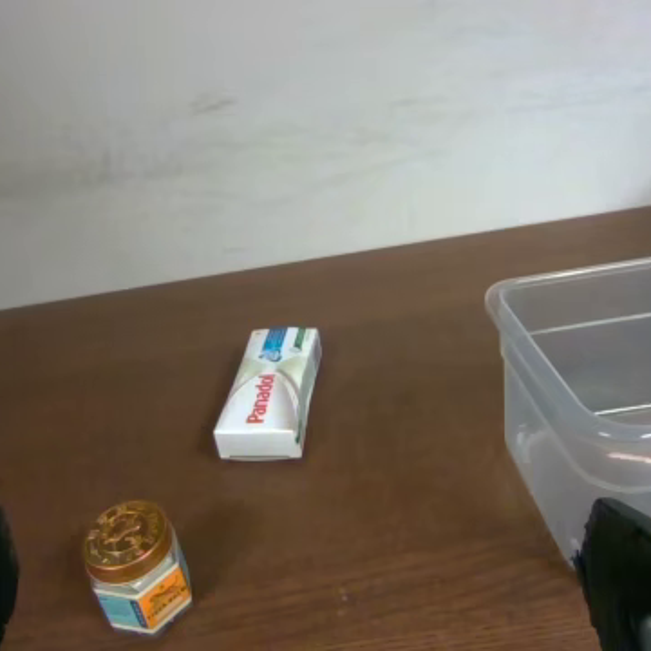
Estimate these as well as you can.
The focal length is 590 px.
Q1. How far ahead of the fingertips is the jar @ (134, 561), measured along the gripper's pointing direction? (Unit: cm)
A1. roughly 10.8 cm

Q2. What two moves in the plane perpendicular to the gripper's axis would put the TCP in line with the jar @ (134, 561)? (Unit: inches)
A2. left: 2.8 in, down: 5.0 in

